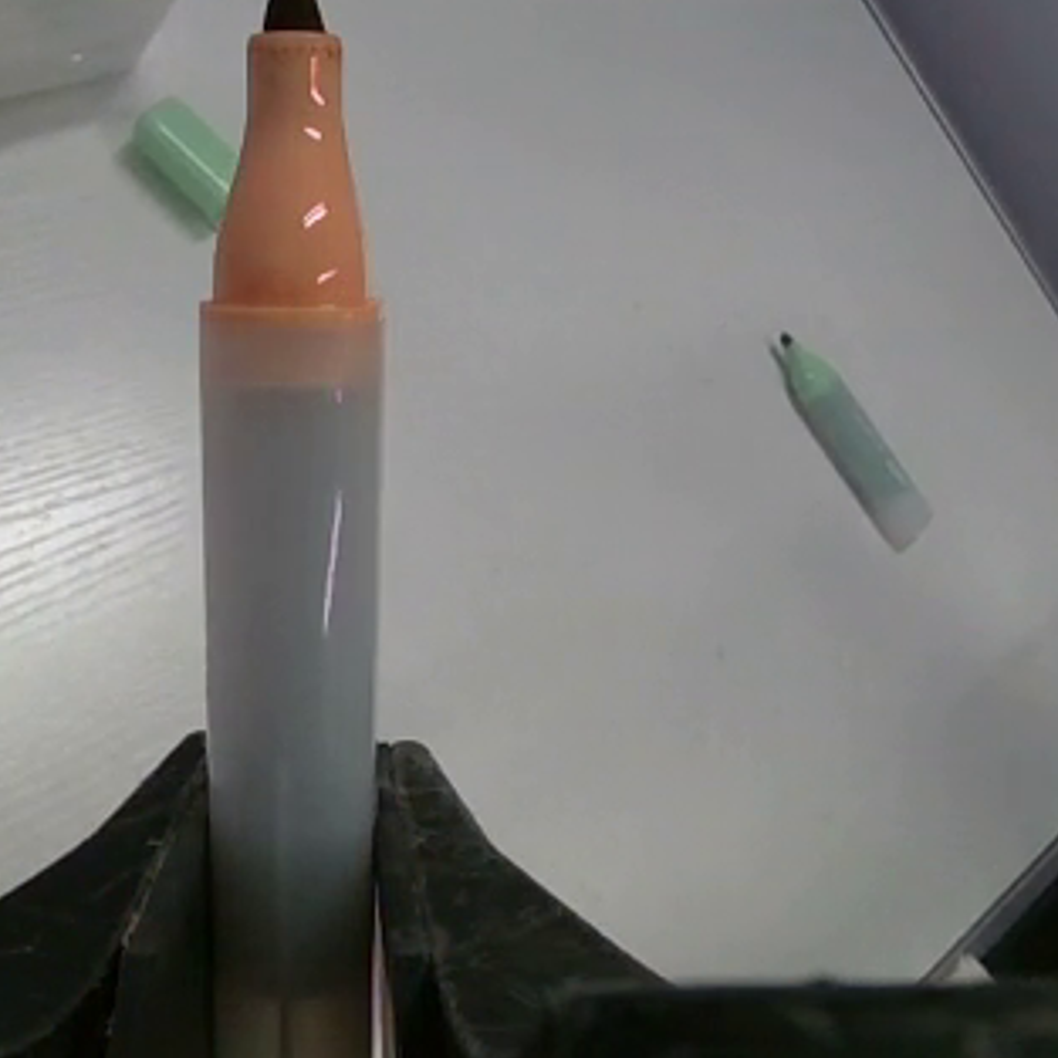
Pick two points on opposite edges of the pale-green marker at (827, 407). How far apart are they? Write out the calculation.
True size ≈ 10.5 cm
Edge pixels: (779, 338), (916, 535)
Apparent size = √((916 - 779)² + (535 - 338)²) = 240 px
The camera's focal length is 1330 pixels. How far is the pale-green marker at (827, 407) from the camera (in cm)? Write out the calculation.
Depth = focal length × true size / apparent size = 1330 × 10.5 / 240 = 58.2 cm
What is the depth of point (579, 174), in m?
0.554
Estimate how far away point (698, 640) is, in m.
0.493
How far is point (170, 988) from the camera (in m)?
0.079
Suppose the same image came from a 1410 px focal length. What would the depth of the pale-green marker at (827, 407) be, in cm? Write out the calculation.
Depth = focal length × true size / apparent size = 1410 × 10.5 / 240 = 61.7 cm
